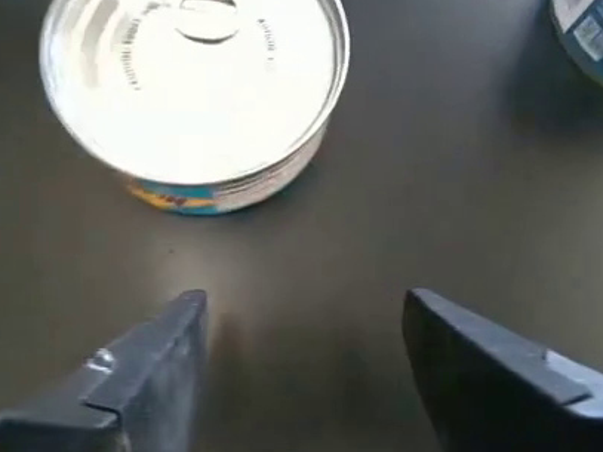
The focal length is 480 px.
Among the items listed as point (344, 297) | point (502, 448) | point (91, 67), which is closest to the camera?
point (502, 448)

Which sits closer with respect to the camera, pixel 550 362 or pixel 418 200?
pixel 550 362

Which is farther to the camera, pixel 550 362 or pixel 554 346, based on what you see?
pixel 554 346

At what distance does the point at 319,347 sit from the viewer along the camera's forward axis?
147mm

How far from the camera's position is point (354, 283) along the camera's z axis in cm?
15.3

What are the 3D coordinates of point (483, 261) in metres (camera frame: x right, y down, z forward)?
(0.058, 0.012, 0.158)

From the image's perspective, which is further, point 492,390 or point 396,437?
point 396,437

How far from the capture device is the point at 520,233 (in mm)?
162

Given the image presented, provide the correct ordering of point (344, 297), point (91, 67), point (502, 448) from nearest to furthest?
point (502, 448)
point (91, 67)
point (344, 297)

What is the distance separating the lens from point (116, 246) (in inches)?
5.90

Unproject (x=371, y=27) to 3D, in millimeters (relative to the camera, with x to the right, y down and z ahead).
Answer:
(25, -72, 178)

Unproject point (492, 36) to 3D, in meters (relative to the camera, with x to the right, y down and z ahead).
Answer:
(0.070, -0.069, 0.181)

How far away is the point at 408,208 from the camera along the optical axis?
6.34 inches

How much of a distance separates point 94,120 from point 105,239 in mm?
45

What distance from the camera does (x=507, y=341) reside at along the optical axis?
0.260 feet

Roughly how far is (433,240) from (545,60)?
0.082 m

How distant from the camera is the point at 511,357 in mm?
73

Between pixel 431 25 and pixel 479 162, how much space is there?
2.16 inches

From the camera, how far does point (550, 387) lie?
0.065 meters

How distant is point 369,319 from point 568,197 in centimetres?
8.0

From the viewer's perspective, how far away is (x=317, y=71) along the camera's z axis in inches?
4.99
